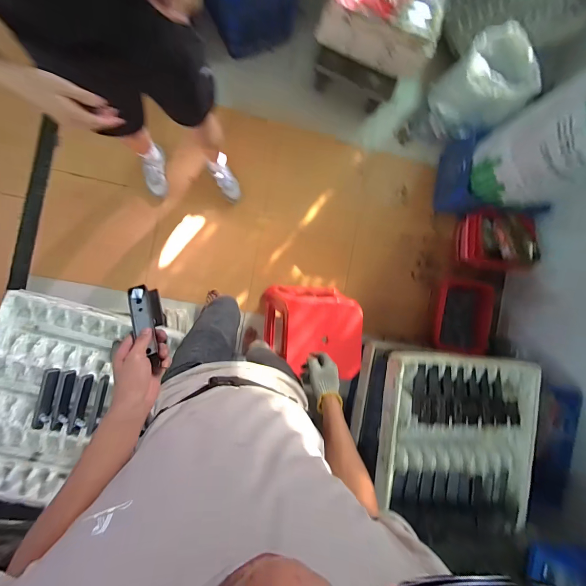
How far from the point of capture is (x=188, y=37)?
723 millimetres

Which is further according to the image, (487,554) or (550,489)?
(550,489)

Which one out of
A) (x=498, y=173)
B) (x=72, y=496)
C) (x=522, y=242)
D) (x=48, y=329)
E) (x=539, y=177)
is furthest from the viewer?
(x=522, y=242)

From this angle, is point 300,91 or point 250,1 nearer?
point 250,1

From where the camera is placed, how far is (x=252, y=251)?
4.971 ft

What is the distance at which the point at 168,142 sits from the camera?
1.36 metres

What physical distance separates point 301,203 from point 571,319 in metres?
1.30

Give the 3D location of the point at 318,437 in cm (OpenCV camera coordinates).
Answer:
(4.6, 26.6, 55.3)

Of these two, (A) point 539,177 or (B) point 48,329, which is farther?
(A) point 539,177

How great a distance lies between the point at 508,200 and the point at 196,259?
1.45 meters

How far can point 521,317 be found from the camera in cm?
158.4

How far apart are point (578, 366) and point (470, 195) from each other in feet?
2.81

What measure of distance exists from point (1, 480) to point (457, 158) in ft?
7.03

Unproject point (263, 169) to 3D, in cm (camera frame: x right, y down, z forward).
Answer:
(-14.3, -60.9, 147.8)

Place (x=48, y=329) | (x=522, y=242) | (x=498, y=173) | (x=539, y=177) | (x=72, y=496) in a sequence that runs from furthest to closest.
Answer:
(x=522, y=242)
(x=498, y=173)
(x=539, y=177)
(x=48, y=329)
(x=72, y=496)

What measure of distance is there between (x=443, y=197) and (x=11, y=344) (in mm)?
1908

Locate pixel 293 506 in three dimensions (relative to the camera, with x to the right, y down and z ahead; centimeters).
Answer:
(0.0, 19.7, 27.7)

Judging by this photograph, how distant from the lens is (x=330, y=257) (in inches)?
63.08

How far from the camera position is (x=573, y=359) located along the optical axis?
48.06 inches

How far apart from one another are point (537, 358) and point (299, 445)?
1.59 metres

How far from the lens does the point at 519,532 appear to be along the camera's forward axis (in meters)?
0.97

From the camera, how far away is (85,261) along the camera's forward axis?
1359 millimetres

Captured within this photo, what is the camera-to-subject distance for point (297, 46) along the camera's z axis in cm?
143.0
